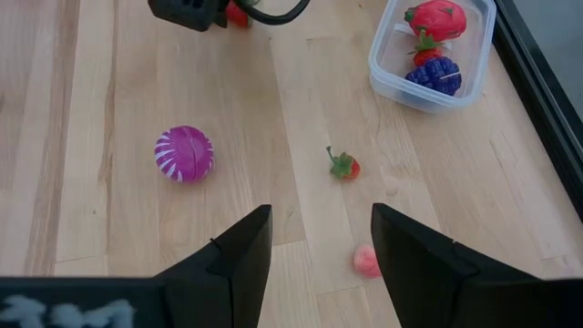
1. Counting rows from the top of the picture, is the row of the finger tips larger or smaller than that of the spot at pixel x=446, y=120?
larger
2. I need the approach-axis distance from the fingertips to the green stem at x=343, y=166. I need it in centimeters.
19.2
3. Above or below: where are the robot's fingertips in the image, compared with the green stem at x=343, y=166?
below
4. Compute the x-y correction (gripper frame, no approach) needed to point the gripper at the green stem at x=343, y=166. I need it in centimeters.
right: 4.1 / down: 5.2
